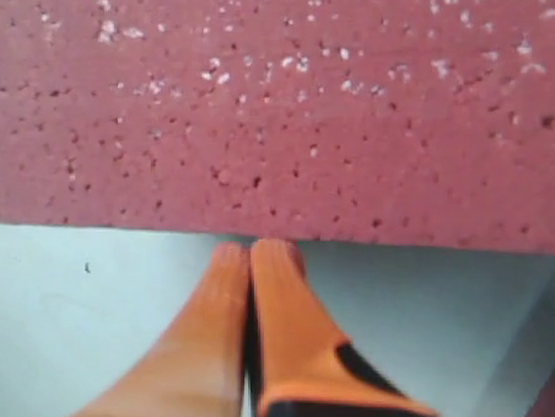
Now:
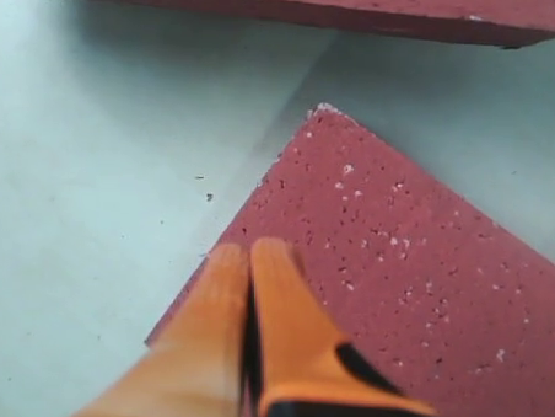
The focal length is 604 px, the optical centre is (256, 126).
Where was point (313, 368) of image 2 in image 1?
on the gripper
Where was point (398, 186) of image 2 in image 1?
out of view
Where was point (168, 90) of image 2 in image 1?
[354, 301]
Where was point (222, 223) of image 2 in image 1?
out of view
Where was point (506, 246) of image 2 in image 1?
out of view
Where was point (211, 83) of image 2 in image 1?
[413, 288]
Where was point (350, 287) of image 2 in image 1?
out of view
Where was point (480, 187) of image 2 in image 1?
out of view
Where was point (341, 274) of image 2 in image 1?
out of view
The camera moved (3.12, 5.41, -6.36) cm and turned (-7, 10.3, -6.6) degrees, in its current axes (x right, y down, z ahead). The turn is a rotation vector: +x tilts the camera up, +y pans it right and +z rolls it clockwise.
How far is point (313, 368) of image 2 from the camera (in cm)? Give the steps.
Same point in image 1: it moves with the camera, so can't triangulate
Depth by eye ≈ 7.5 cm
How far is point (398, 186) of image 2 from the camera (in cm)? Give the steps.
Same point in image 1: out of view, so can't triangulate
Depth by eye ≈ 22.7 cm
